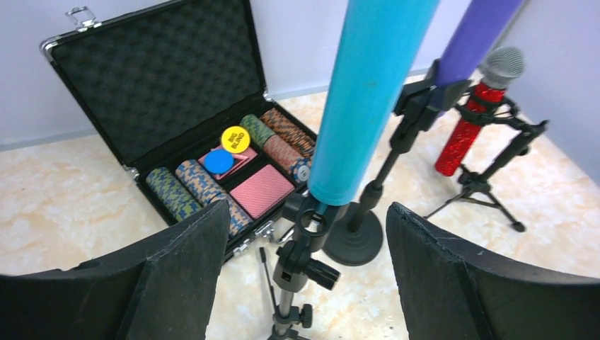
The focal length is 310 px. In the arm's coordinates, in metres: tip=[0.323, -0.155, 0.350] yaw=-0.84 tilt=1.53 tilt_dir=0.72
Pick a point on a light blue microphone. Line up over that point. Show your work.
Light blue microphone: pixel (386, 24)
Spot straight below the gripper: (300, 238)
Offset right in the picture: about 0.023 m
Offset up in the picture: about 0.032 m
Picture right, in the arm's axes = (cos(yaw), sin(yaw)) = (cos(-0.84), sin(-0.84)) = (0.667, -0.745)
Picture up, in the arm's axes = (-sin(yaw), cos(yaw)) = (0.745, 0.667)
Move = offset right * picture right + offset up * picture up = 0.023 * (0.667, -0.745) + 0.032 * (0.745, 0.667) = (0.039, 0.004) m
New position = tip + move = (0.323, -0.155) + (0.039, 0.004) = (0.362, -0.151) m
Distance to move = sqrt(0.039^2 + 0.004^2) = 0.039 m
Lined up before moving (within 0.02 m)? 0.039 >= 0.02, so no
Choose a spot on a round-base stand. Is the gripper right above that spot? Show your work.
Round-base stand: pixel (351, 248)
Spot straight below the gripper: (300, 238)
Offset right in the picture: about 0.100 m
Offset up in the picture: about 0.119 m, ignoring height (the point only appears below the landing spot because of the viewpoint)
Picture right, in the arm's axes = (cos(yaw), sin(yaw)) = (cos(-0.84), sin(-0.84)) = (0.667, -0.745)
Picture up, in the arm's axes = (-sin(yaw), cos(yaw)) = (0.745, 0.667)
Move = offset right * picture right + offset up * picture up = 0.100 * (0.667, -0.745) + 0.119 * (0.745, 0.667) = (0.155, 0.005) m
New position = tip + move = (0.323, -0.155) + (0.155, 0.005) = (0.478, -0.150) m
Distance to move = sqrt(0.155^2 + 0.005^2) = 0.155 m
Lined up (within 0.02 m)? 0.155 >= 0.02, so no
